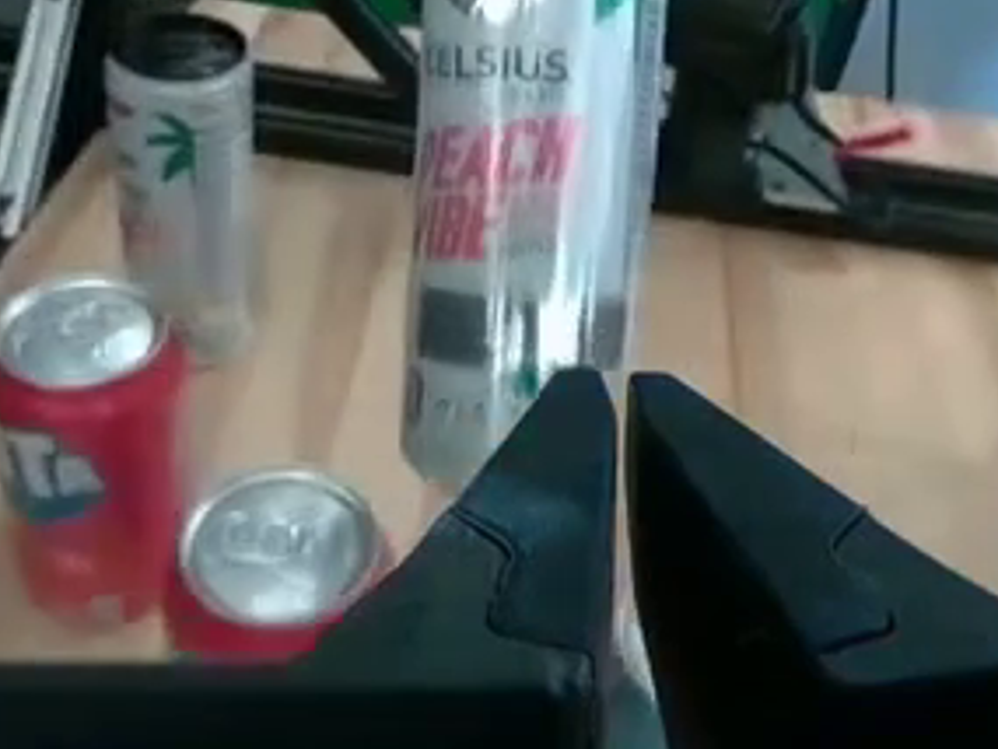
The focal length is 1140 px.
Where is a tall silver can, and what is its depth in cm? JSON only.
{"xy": [176, 68], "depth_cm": 44.4}
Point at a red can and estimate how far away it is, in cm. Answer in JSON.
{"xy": [285, 554], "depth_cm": 30.7}
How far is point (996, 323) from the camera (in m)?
0.638
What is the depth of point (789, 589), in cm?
6.5
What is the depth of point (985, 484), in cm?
32.9
